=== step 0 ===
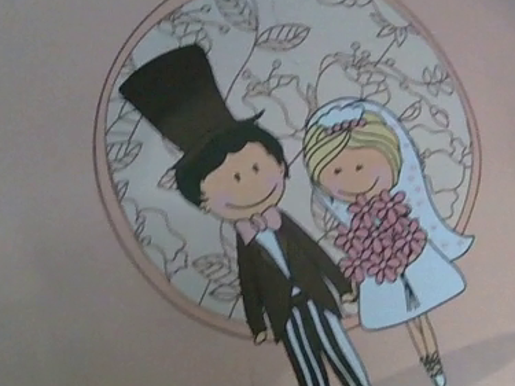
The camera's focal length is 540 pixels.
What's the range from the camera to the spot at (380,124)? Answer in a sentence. The camera is separated from the spot at (380,124) by 16.6 cm.
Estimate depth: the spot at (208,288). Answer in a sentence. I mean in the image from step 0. The spot at (208,288) appears at a camera distance of 15.1 cm.
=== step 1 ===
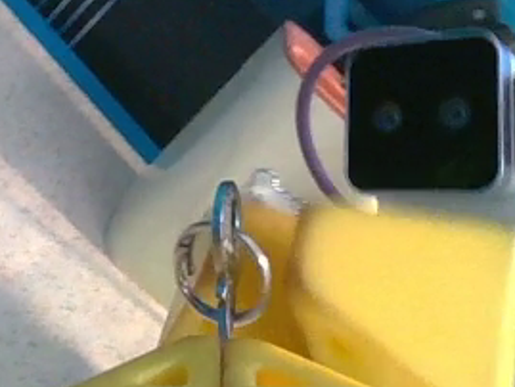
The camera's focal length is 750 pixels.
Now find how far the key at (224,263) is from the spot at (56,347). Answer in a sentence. Going straight from the spot at (56,347) to the key at (224,263) covers 36.8 cm.
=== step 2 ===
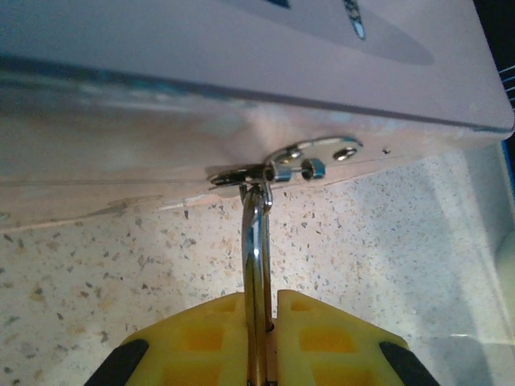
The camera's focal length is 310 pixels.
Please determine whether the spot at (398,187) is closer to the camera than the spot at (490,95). no
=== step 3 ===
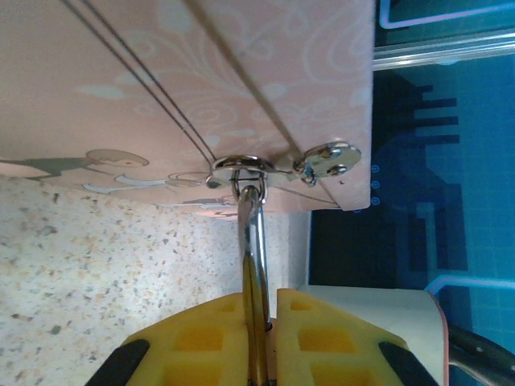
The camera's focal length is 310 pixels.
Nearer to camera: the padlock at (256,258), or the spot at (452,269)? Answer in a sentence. Between the padlock at (256,258) and the spot at (452,269), the one more in the foreground is the padlock at (256,258).
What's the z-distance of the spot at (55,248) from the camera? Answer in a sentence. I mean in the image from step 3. The distance between the lens and the spot at (55,248) is 11.3 cm.
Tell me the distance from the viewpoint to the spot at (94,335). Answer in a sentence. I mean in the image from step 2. The spot at (94,335) has a depth from the camera of 10.3 cm.
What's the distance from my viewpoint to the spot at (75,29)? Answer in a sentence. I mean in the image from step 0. Looking through the camera, the spot at (75,29) is about 16.2 cm away.
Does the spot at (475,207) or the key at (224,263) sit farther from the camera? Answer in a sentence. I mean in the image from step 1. Given the spot at (475,207) and the key at (224,263), the farther one from the lens is the spot at (475,207).
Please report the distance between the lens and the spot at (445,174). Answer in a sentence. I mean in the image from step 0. Along the camera's viewing axis, the spot at (445,174) is 16.5 cm out.
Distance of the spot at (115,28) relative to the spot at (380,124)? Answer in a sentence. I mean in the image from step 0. The spot at (115,28) lies at a distance from the spot at (380,124) of about 8.4 cm.
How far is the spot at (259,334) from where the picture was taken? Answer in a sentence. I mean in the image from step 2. The camera is separated from the spot at (259,334) by 6.9 cm.
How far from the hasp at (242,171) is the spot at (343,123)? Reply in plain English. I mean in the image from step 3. Straight-line distance, the spot at (343,123) to the hasp at (242,171): 2.6 cm.
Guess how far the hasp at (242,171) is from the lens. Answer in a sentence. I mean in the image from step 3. The distance between the lens and the hasp at (242,171) is 7.4 cm.
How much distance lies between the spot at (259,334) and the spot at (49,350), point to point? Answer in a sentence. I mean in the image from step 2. The spot at (259,334) and the spot at (49,350) sit about 7.1 cm from each other.
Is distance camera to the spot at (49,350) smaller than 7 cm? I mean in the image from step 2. no
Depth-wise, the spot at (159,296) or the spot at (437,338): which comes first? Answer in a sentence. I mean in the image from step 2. Of the spot at (159,296) and the spot at (437,338), the shallower in depth is the spot at (159,296).
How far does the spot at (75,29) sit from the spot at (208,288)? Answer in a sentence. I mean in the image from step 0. The real-world distance between the spot at (208,288) and the spot at (75,29) is approximately 8.4 cm.
